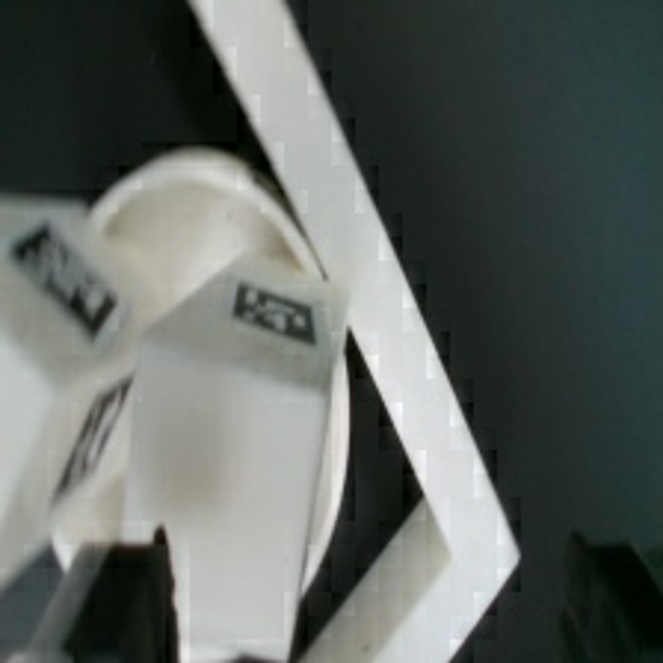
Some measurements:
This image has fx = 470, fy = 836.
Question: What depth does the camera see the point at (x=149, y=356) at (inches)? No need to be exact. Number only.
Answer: 3

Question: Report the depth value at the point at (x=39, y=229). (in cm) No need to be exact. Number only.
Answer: 11

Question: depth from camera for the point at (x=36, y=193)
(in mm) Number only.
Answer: 165

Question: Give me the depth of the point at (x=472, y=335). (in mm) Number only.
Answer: 197

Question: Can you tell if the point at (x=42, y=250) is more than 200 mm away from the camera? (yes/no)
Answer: No.

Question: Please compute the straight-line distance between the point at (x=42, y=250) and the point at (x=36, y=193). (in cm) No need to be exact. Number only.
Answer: 7

